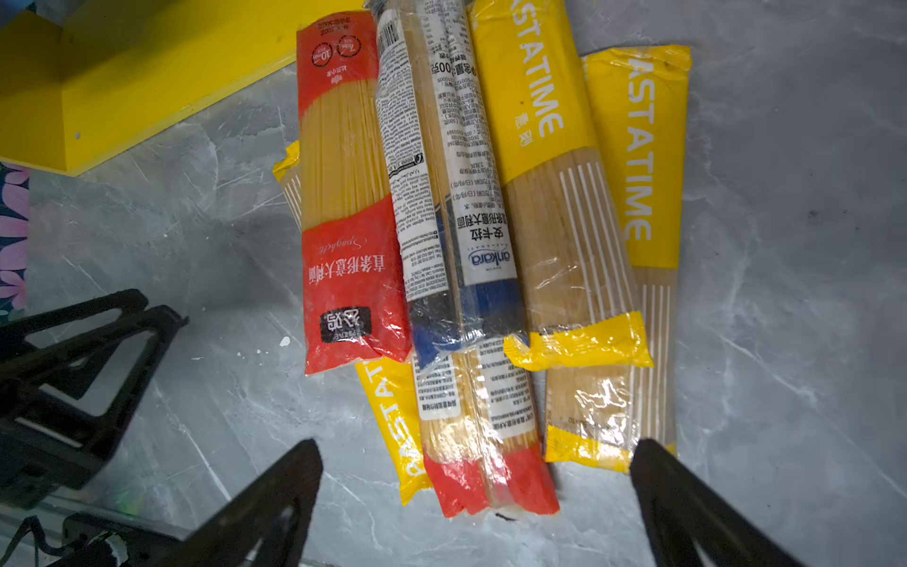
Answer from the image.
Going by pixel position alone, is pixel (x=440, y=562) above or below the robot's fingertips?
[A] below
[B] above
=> A
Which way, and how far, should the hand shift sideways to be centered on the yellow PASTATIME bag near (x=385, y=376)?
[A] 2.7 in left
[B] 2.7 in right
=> A
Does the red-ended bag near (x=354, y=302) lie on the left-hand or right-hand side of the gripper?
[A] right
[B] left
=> B
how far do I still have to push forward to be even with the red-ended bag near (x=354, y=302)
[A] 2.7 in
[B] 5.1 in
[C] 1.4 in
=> B
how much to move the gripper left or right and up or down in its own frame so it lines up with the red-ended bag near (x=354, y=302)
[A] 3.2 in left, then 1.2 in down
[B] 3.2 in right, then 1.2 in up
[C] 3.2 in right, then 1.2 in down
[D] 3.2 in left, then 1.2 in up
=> A
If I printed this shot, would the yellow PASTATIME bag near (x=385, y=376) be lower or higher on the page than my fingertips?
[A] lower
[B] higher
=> B
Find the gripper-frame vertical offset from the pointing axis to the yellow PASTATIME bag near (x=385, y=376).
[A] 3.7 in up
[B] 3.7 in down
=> B
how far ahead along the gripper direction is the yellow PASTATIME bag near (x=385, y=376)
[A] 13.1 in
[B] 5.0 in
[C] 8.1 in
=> B
